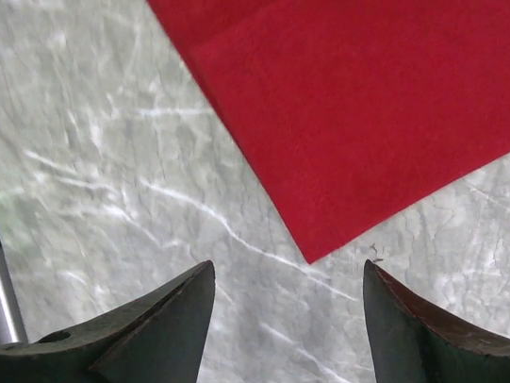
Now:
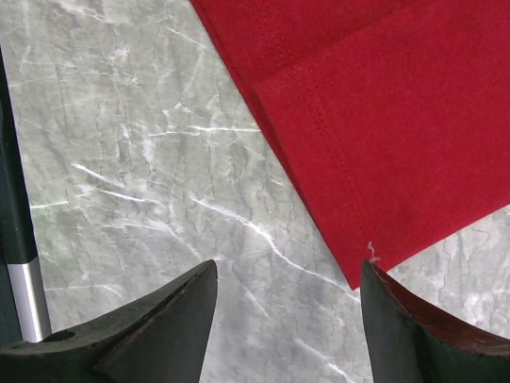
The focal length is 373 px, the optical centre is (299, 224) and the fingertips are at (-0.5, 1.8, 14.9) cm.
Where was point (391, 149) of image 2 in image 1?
[340, 115]
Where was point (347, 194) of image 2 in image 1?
[297, 164]
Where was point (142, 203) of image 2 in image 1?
[96, 189]
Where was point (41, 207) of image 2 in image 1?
out of view
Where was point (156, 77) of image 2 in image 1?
[96, 61]
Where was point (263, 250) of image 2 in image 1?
[219, 233]
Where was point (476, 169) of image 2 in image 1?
[432, 135]
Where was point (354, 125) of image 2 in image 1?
[299, 91]
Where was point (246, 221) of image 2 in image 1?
[199, 204]
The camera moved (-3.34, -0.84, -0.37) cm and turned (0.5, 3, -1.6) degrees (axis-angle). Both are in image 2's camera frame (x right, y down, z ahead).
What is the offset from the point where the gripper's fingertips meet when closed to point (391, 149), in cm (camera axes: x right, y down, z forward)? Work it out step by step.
Match in image 1: (340, 115)
Lens distortion: small
Without the rotation = (340, 115) rotated by (-0.5, -3, 1.6) degrees = (323, 120)
Shift in x = 323 − 391 = -68 px
Pixels from centre = 323 − 299 = 24 px
Depth = (focal length × move right − pixels from centre × move ahead) / shift = (373 × (-3.34) − 24 × (-0.37)) / (-68) = (-1245.82 − (-8.88)) / (-68) = -1236.94 / (-68) = 18.2 cm
Right of the camera = (x − centre x) × depth / focal length = (391 − 299) × 18.2 / 373 = 4.5 cm
Down from the camera = (y − centre y) × depth / focal length = (149 − 224) × 18.2 / 373 = -3.7 cm
From the fingertips = (right, down, depth) − fingertips = (4.5, -3.7, 18.2) − (-0.5, 1.8, 14.9) = (5.0, -5.5, 3.3) cm
Between the fingers? no
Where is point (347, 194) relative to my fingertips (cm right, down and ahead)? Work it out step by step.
Match in image 1: (297, 164)
Lens distortion: small
Without the rotation = (297, 164) rotated by (-0.5, -3, 1.6) degrees = (279, 167)
Shift in x = 279 − 347 = -68 px
Pixels from centre = 279 − 299 = -20 px
Depth = (focal length × move right − pixels from centre × move ahead) / shift = (373 × (-3.34) − (-20) × (-0.37)) / (-68) = (-1245.82 − 7.4) / (-68) = -1253.22 / (-68) = 18.4 cm
Right of the camera = (x − centre x) × depth / focal length = (347 − 299) × 18.4 / 373 = 2.4 cm
Down from the camera = (y − centre y) × depth / focal length = (194 − 224) × 18.4 / 373 = -1.5 cm
From the fingertips = (right, down, depth) − fingertips = (2.4, -1.5, 18.4) − (-0.5, 1.8, 14.9) = (2.9, -3.3, 3.5) cm
Between the fingers? no
